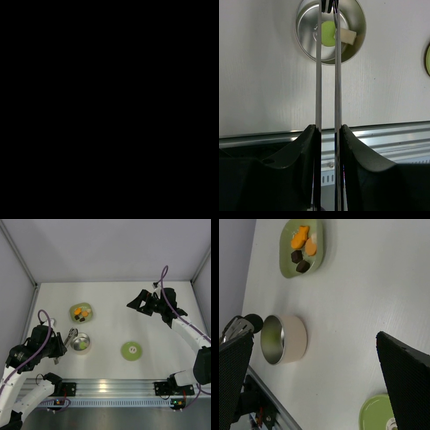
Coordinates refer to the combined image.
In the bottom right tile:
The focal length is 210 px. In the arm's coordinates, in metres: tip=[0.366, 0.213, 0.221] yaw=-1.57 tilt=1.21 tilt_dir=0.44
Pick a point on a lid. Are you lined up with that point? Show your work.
Lid: at (373, 414)
Spot straight below the gripper: (422, 334)
Gap right in the picture ≈ -0.081 m
Gap up in the picture ≈ -0.127 m
Picture right, in the arm's axes = (cos(yaw), sin(yaw)) = (cos(-1.57), sin(-1.57)) = (0.001, -1.000)
Picture up, in the arm's axes = (-sin(yaw), cos(yaw)) = (1.000, 0.001)
Move = gap right · picture right + gap up · picture up = -0.081 · (0.001, -1.000) + (-0.127) · (1.000, 0.001) = (-0.127, 0.081) m
New position = tip + move = (0.366, 0.213) + (-0.127, 0.081) = (0.239, 0.294) m
Length of the move = √((-0.127)² + 0.081²) = 0.151 m
Lined up (within 0.02 m)? 0.151 ≥ 0.02, so no
